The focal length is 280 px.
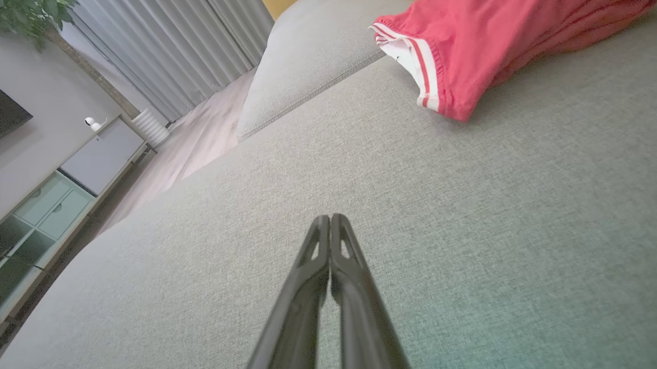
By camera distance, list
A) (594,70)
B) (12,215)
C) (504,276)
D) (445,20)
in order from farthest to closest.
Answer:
(12,215) → (445,20) → (594,70) → (504,276)

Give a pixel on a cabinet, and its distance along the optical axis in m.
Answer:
[49,202], 1.790 m

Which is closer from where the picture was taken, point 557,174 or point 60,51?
point 557,174

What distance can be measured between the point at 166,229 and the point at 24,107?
2989 millimetres

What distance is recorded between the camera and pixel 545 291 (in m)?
0.128

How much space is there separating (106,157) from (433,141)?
288.7cm

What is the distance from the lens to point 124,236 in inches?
17.25

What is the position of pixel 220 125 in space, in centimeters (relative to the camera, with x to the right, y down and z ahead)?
(-87.9, -48.1, 231.0)

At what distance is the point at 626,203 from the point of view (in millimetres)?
134

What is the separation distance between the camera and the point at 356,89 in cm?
36.6

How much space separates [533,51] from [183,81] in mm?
4114

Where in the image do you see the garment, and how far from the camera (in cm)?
[503,32], 19.8 cm

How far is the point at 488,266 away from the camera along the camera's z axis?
0.479 feet

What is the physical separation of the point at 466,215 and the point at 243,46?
151.63 inches

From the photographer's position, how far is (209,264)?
10.01 inches

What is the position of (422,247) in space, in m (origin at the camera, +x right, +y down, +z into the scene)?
(0.057, 0.039, 0.169)

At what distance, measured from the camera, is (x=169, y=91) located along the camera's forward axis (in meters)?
3.643

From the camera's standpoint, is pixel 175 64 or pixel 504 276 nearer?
pixel 504 276

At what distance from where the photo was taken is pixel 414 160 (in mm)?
217
